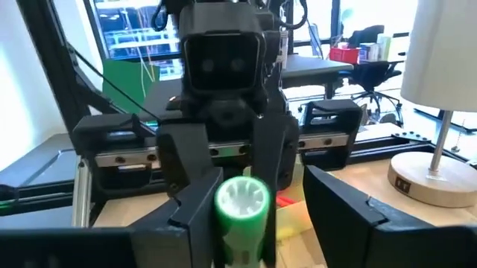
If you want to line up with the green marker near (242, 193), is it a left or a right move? left
